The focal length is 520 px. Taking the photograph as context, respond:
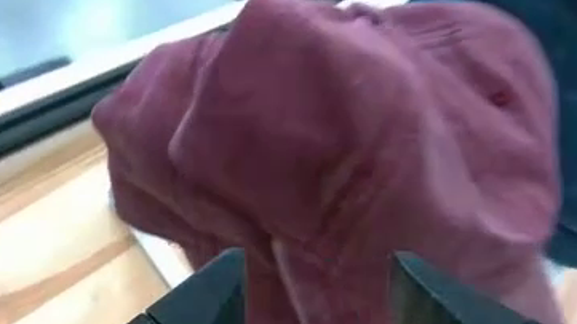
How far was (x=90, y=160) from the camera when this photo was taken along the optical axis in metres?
0.379

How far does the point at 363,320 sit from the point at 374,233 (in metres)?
0.046

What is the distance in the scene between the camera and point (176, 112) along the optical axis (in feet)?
0.689

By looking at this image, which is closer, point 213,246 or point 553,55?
point 213,246

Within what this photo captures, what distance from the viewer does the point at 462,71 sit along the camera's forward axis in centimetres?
21.1

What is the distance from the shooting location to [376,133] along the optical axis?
164 mm

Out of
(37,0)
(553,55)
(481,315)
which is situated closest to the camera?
(481,315)

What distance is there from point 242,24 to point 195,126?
39 mm

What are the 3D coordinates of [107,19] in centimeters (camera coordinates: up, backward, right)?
(42.6, -156.7, -54.5)

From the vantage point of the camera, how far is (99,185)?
1.221 feet

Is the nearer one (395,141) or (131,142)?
(395,141)

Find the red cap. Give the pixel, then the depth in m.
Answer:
[350, 174], 0.170 m

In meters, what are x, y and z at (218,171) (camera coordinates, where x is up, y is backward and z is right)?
(-0.004, -0.189, -0.026)

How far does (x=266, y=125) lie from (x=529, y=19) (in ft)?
0.591

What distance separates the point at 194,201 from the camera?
20.7 centimetres

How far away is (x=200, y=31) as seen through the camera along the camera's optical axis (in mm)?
461

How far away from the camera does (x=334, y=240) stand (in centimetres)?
18.8

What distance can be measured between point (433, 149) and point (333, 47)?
47 mm
